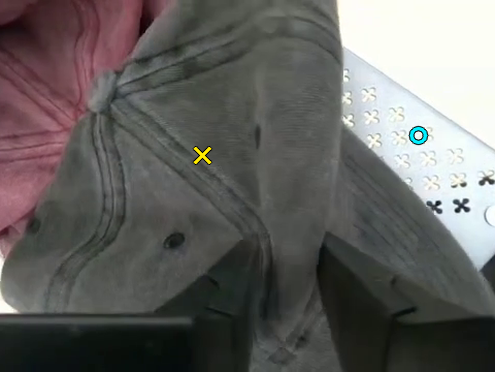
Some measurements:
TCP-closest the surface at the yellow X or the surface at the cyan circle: surface at the yellow X
